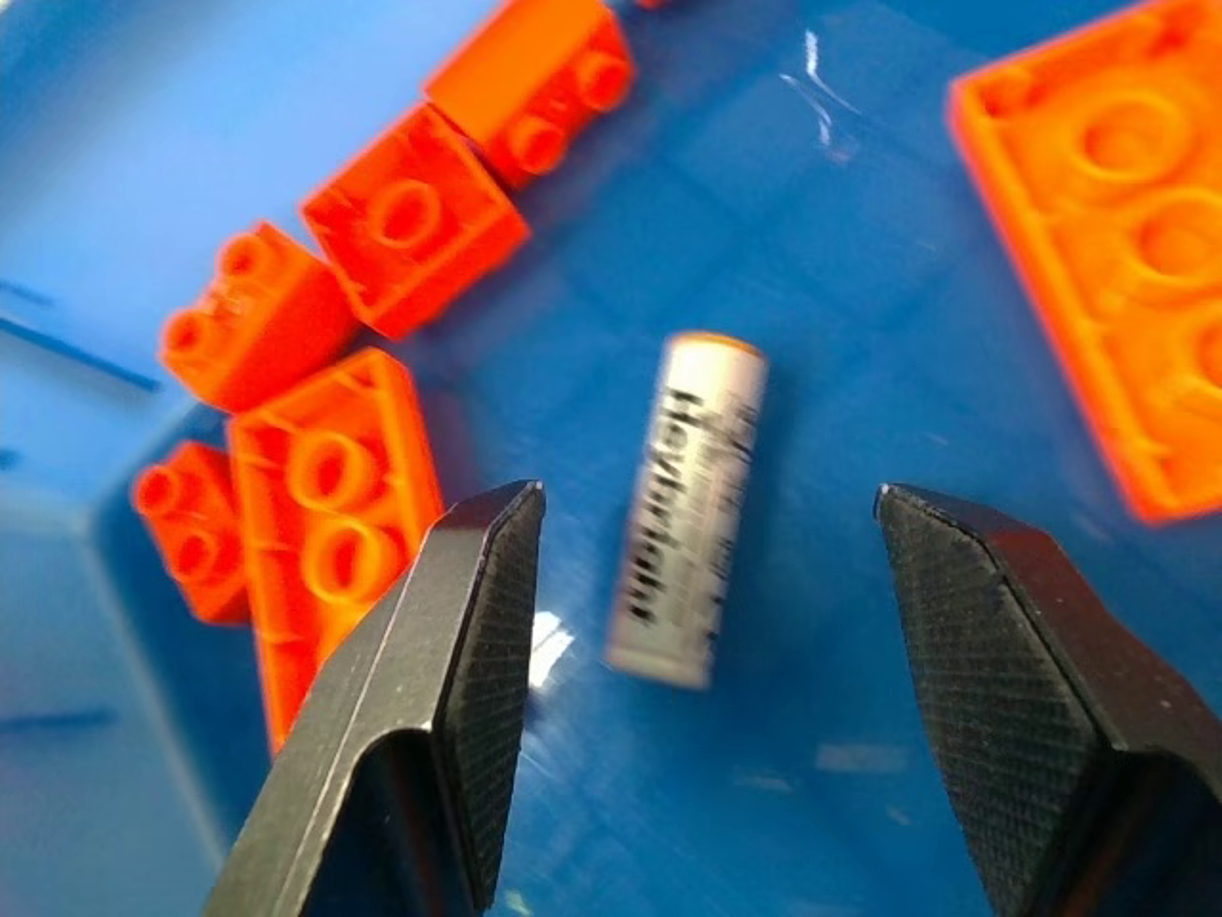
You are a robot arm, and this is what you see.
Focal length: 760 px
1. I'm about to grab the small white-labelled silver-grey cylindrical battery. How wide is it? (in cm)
The real-world width of the small white-labelled silver-grey cylindrical battery is close to 1.6 cm.
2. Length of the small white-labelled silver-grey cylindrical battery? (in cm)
In real life, the small white-labelled silver-grey cylindrical battery is about 5.2 cm long.
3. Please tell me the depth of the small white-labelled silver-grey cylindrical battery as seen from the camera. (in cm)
The camera is separated from the small white-labelled silver-grey cylindrical battery by 11.0 cm.
